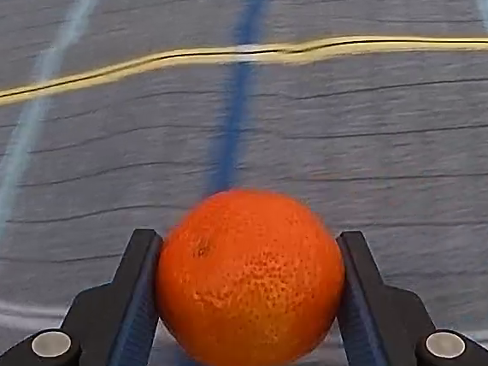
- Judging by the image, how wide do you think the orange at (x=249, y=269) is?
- 3.7 centimeters
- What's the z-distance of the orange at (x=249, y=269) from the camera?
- 9.4 centimeters
